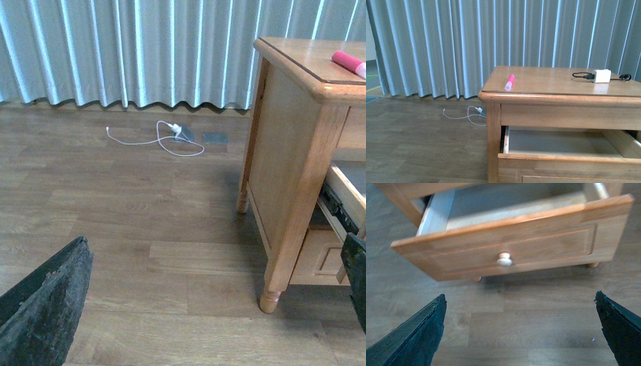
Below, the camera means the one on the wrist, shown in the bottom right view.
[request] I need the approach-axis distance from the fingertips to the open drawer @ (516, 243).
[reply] around 198 mm
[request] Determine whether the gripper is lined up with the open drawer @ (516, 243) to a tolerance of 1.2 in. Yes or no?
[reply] no
